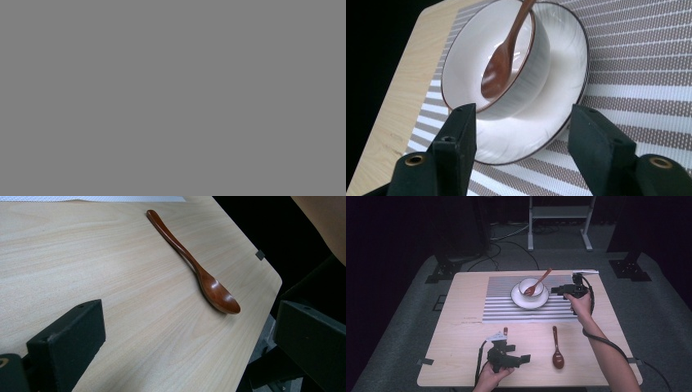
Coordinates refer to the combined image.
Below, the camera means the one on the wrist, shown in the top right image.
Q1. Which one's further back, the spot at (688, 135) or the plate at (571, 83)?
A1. The plate at (571, 83).

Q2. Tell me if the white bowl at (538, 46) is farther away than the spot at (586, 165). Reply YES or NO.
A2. YES.

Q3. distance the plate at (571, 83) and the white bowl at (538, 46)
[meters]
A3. Approx. 0.056 meters.

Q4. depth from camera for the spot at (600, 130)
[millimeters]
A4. Approx. 79 millimeters.

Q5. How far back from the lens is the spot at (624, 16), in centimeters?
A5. Approx. 21.6 centimeters.

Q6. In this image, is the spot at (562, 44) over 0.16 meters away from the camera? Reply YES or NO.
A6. YES.

